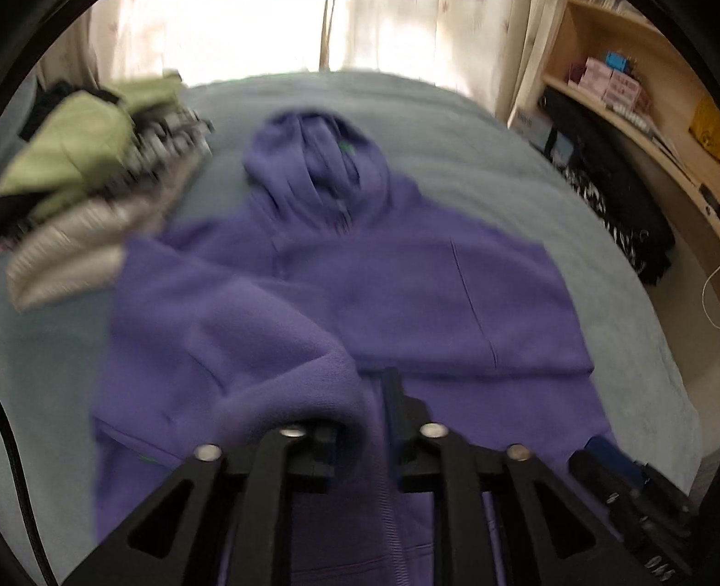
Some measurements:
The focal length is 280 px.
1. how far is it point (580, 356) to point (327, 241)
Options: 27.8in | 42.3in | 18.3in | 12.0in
12.0in
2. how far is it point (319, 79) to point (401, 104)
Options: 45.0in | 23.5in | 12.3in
12.3in
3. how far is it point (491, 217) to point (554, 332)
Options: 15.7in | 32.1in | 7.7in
7.7in
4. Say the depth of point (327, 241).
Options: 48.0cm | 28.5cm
28.5cm
